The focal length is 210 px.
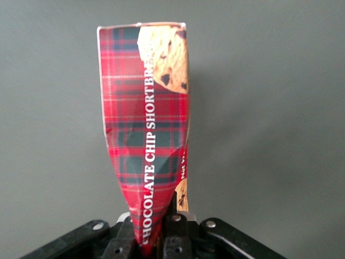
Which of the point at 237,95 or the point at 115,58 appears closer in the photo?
the point at 115,58

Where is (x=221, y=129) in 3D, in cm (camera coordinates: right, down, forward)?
(5.1, -0.3, 22.6)

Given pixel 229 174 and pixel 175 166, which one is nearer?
pixel 175 166

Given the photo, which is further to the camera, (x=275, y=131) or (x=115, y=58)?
(x=275, y=131)

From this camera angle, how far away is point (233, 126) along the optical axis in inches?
8.84

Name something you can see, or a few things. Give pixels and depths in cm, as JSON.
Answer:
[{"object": "box", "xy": [148, 134], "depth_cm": 10.4}]

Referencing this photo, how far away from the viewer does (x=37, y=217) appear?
254 mm

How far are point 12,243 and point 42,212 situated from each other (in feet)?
0.190

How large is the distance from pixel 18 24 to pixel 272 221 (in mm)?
359

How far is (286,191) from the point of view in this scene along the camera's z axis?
0.227m

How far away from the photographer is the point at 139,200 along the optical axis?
10.2 centimetres

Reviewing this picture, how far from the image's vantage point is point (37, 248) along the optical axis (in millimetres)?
258

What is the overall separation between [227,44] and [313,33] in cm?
8.5

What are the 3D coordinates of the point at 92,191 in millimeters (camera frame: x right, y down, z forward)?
(-96, 69, 245)

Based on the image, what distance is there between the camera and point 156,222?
0.341 ft

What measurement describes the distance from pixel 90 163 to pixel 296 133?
232 millimetres

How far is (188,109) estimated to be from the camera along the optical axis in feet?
0.345

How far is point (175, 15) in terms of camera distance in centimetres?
21.9
